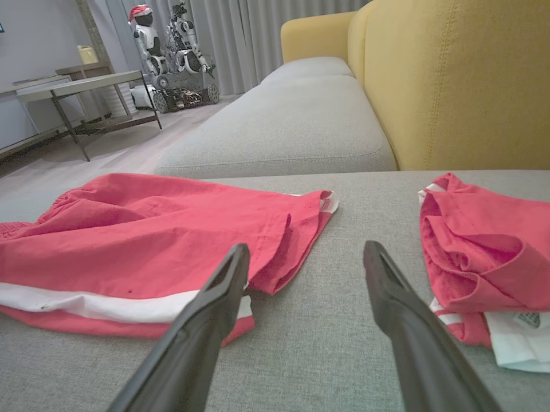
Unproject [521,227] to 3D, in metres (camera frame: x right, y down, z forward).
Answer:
(0.173, 0.014, 0.180)

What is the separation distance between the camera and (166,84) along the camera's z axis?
3.223 meters

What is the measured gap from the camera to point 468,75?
41.6cm

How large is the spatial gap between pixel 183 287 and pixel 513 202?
27.4 centimetres

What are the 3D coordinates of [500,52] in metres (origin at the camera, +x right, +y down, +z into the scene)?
(0.327, -0.225, 0.389)

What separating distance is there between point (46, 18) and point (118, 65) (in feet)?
2.502

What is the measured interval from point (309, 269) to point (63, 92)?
7.384 feet

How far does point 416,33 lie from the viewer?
1.622 feet

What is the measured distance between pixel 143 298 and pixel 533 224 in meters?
0.286

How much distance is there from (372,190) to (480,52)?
0.926 feet

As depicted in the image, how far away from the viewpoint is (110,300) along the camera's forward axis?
21.6 centimetres

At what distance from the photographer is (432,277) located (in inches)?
7.38

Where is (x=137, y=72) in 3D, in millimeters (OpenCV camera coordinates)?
(-1009, -982, 2254)

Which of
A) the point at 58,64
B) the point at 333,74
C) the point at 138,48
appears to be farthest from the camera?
the point at 138,48

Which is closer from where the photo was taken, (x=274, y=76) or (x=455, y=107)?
(x=455, y=107)

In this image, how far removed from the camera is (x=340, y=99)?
2.901 ft

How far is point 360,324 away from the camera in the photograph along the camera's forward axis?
0.178m

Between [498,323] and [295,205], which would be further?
[295,205]

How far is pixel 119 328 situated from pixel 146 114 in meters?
3.393

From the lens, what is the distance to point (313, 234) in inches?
10.12

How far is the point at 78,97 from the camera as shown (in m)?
2.751

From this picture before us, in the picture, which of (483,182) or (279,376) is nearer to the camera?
(279,376)

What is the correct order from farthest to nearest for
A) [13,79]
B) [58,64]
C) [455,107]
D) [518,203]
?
[58,64], [13,79], [455,107], [518,203]
